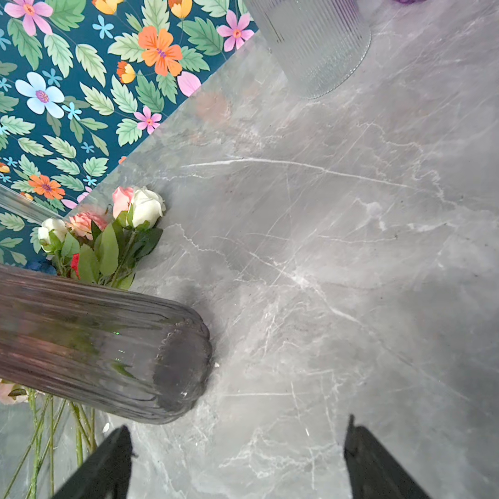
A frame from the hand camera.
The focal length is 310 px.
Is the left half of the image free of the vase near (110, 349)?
No.
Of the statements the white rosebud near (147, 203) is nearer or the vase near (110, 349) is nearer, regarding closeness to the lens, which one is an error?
The white rosebud is nearer.
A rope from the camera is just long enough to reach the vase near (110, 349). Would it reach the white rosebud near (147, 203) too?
No.
